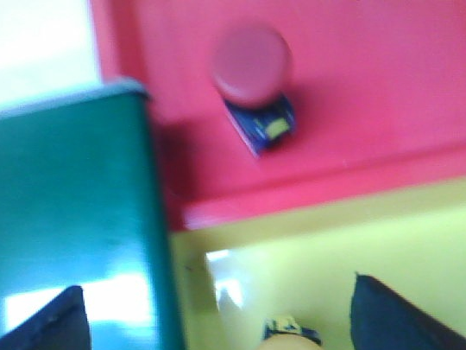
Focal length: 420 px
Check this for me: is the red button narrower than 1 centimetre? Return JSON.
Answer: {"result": false}
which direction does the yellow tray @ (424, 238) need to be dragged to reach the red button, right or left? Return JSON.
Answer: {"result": "left"}
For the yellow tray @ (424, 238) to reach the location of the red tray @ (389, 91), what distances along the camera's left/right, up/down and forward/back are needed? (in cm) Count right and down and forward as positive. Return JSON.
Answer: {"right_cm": -1.3, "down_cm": -8.8, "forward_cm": 1.5}
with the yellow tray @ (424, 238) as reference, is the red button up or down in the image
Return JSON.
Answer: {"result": "up"}
